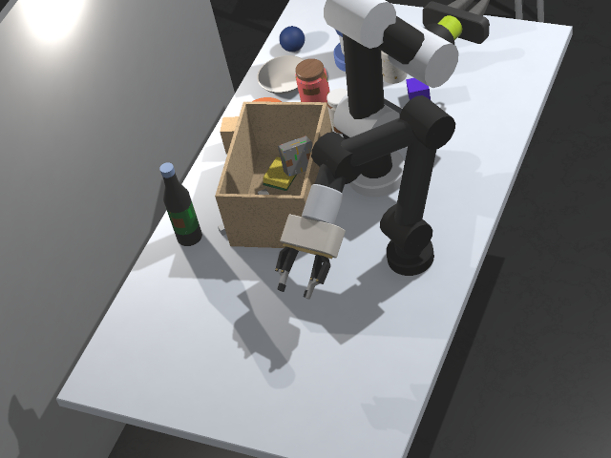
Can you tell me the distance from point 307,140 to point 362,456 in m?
0.808

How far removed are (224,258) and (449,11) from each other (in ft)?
2.449

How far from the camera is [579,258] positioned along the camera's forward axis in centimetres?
405.6

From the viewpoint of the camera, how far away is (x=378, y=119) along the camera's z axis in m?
3.047

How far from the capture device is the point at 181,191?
121.76 inches

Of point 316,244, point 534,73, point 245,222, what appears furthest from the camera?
point 534,73

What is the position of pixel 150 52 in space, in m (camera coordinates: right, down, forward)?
(-0.409, -0.467, 3.666)

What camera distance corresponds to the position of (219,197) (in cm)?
305.7

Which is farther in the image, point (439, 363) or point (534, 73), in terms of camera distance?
point (534, 73)

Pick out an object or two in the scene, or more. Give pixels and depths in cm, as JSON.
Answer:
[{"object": "box", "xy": [295, 156], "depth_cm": 320.6}, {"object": "bowl", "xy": [279, 74], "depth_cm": 353.9}]

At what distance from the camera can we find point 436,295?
298.9 cm

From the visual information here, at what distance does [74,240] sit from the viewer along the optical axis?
11.419ft

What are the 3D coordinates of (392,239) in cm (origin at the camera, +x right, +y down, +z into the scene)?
(18.7, 2.1, 298.0)

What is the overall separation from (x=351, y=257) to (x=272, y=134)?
1.295 ft

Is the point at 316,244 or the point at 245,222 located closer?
the point at 316,244

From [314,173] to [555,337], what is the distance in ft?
3.669

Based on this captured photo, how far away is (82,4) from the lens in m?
3.316

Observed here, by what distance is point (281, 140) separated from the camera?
3.311m
